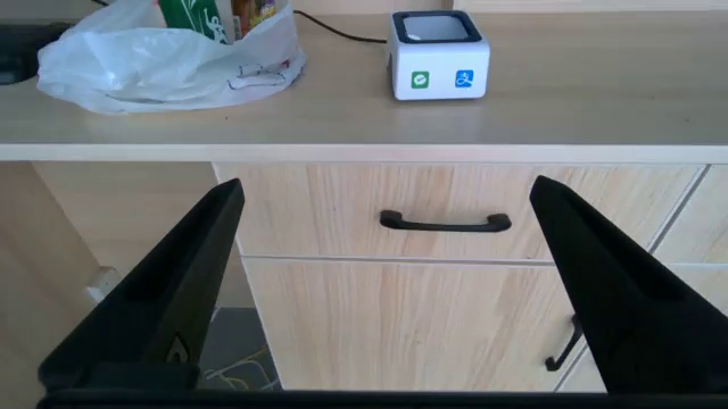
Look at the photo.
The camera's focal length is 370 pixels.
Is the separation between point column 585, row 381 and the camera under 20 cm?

No.

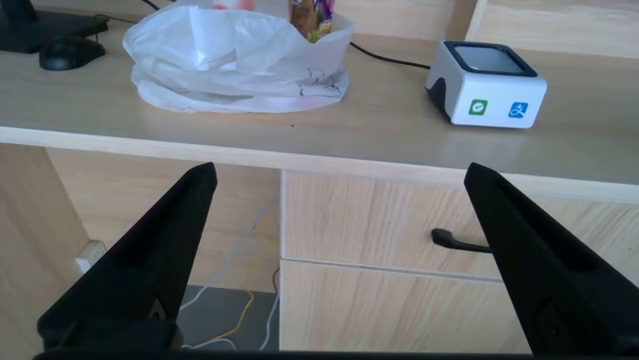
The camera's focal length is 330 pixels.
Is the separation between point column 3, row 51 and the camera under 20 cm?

No.

